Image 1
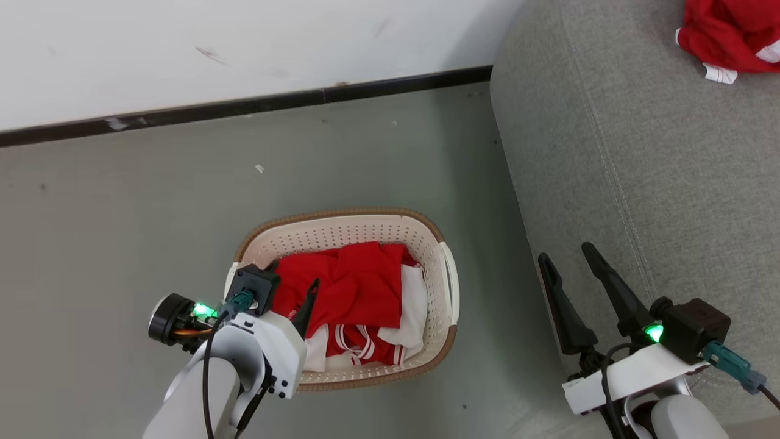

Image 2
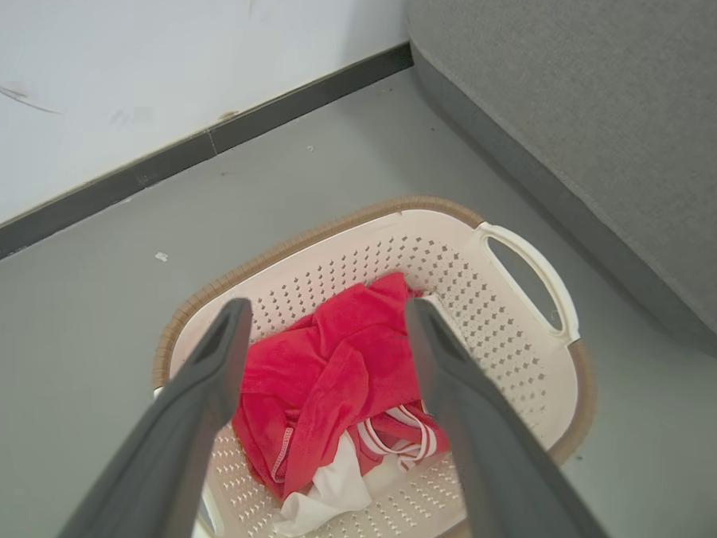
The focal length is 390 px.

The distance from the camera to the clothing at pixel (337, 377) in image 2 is 14.2 inches.
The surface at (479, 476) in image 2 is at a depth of 2.6 inches.
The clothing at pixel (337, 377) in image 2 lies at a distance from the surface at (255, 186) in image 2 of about 10.8 inches.
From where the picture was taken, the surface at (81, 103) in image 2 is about 14.4 inches away.
